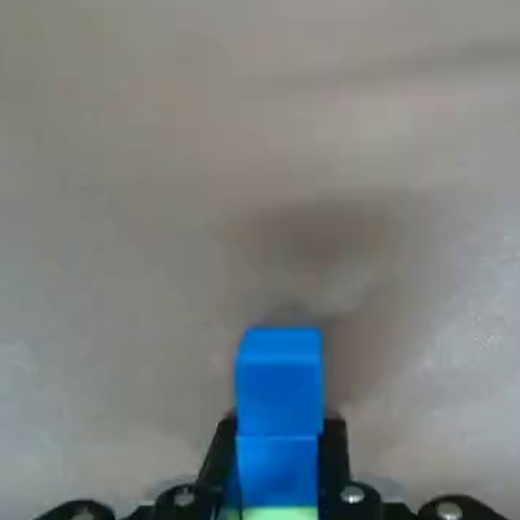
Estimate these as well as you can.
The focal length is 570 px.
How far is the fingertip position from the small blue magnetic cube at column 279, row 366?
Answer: 1.3 in
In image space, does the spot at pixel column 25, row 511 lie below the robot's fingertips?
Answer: yes
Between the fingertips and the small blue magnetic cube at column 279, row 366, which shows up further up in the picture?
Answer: the small blue magnetic cube at column 279, row 366
